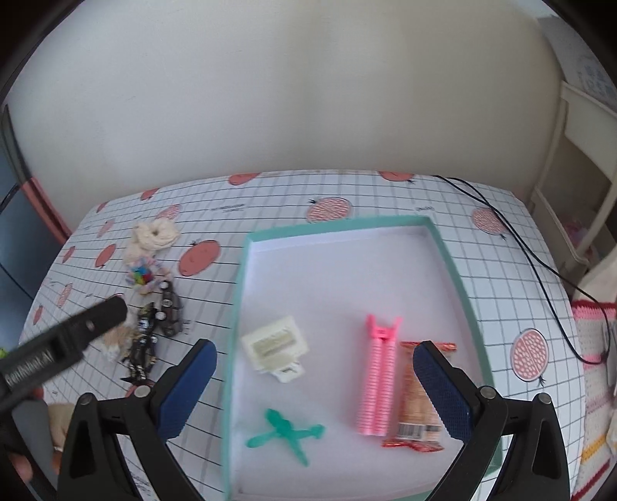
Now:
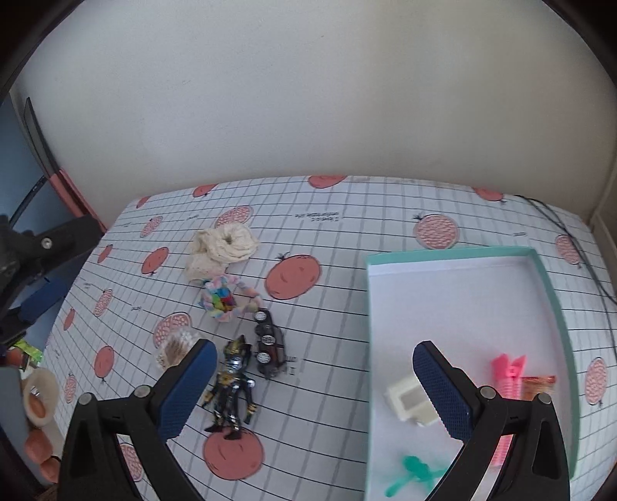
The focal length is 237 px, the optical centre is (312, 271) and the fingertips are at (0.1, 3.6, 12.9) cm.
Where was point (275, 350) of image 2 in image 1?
[171, 311]
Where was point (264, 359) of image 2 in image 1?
[161, 317]
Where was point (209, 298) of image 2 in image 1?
[132, 275]
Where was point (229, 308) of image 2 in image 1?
[146, 283]
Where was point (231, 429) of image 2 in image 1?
[140, 378]
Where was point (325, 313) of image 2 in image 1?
[216, 284]
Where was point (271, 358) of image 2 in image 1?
[166, 317]
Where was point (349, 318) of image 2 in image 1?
[233, 287]
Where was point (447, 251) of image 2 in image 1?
[326, 224]
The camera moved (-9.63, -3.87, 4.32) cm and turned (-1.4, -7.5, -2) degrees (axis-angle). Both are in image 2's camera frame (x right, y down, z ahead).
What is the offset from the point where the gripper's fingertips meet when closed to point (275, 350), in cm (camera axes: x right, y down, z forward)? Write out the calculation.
In image 1: (171, 311)
Lens distortion: too large to triangulate
Depth ≈ 20.7 cm
Right of the camera ≈ -3.3 cm
Down from the camera ≈ 7.3 cm
Offset = (right, down, depth) - fingertips = (-3.3, 7.3, 20.7) - (0.1, 3.6, 12.9) = (-3.4, 3.7, 7.8) cm
Would the fingertips close on that exact spot? no
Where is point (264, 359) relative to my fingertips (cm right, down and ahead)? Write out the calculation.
In image 1: (161, 317)
Lens distortion: too large to triangulate
Depth ≈ 19.8 cm
Right of the camera ≈ -4.2 cm
Down from the camera ≈ 7.9 cm
Offset = (right, down, depth) - fingertips = (-4.2, 7.9, 19.8) - (0.1, 3.6, 12.9) = (-4.3, 4.3, 6.9) cm
Would the fingertips close on that exact spot? no
